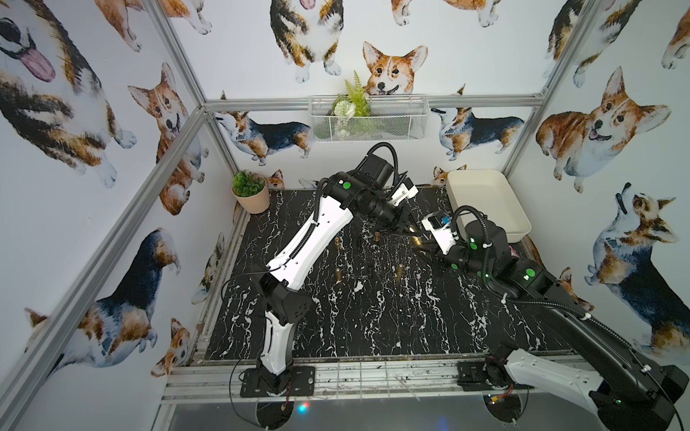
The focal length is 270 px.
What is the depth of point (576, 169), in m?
0.846
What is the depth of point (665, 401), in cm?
37.5
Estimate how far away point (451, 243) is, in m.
0.606
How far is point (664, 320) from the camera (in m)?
0.605
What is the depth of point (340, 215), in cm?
50.4
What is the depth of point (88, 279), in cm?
50.9
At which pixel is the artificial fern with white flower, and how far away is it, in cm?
(354, 102), 83.2 cm
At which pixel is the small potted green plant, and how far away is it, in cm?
(251, 190), 105.2 cm
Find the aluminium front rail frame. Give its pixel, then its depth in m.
(396, 379), 0.762 m
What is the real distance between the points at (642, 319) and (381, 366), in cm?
66.6
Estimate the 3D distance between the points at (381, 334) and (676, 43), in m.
1.001
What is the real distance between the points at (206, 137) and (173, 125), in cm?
19.7
